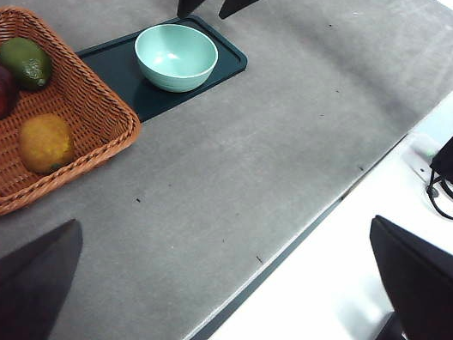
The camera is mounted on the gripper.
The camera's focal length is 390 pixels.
Of the two, the golden oval fruit located at (45,144) and the bowl located at (176,57), which is closest to the camera?
Answer:
the golden oval fruit
How long is the green fruit located at (27,63), measured along its longest visible side, in cm? Round it. Write numbers in words.
Answer:
eight centimetres
Would the green fruit located at (27,63) go between two walls 2 centimetres apart?
Answer:
no
Along the viewing direction, how far away is the basket located at (111,113), in cm? Round it. Write numbers in words.
Answer:
forty-eight centimetres
